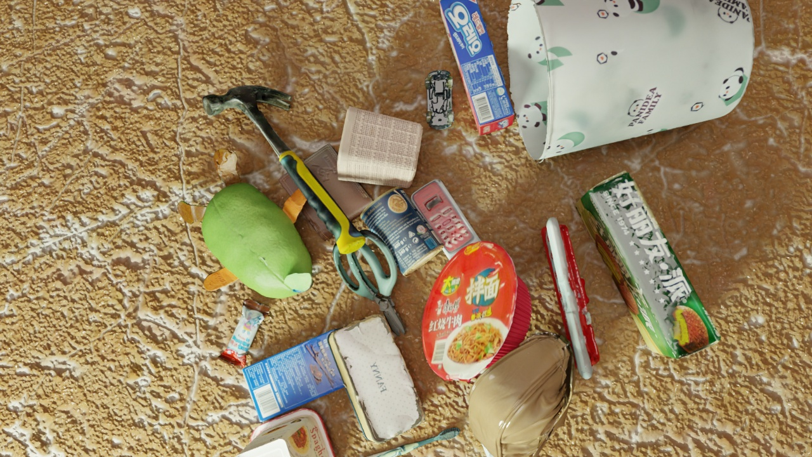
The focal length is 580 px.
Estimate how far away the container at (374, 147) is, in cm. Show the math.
Edges: (339, 143), (418, 157)
True span ≈ 11.7 cm
Span in pixels = √((418 − 339)² + (157 − 143)²) = 80 px
Depth = focal length × true span / span in pixels = 580 × 11.7 / 80 = 84.8 cm
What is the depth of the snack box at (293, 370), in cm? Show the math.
Edges: (251, 397), (335, 360)
True span ≈ 13.9 cm
Span in pixels = √((335 − 251)² + (397 − 360)²) = 92 px
Depth = focal length × true span / span in pixels = 580 × 13.9 / 92 = 87.6 cm
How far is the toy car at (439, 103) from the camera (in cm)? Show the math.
Edges: (438, 70), (440, 129)
True span ≈ 9.1 cm
Span in pixels = √((440 − 438)² + (129 − 70)²) = 59 px
Depth = focal length × true span / span in pixels = 580 × 9.1 / 59 = 89.5 cm
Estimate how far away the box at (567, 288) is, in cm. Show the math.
Edges: (551, 217), (591, 377)
True span ≈ 21.7 cm
Span in pixels = √((591 − 551)² + (377 − 217)²) = 165 px
Depth = focal length × true span / span in pixels = 580 × 21.7 / 165 = 76.3 cm
